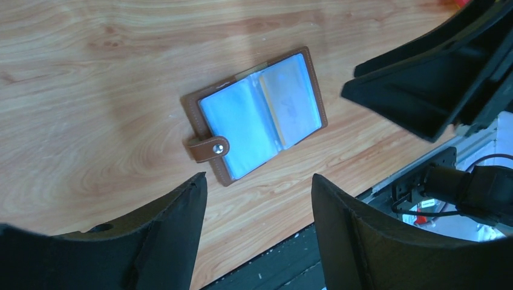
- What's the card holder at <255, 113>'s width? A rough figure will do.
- 0.10 m
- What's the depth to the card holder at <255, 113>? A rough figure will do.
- 0.28 m
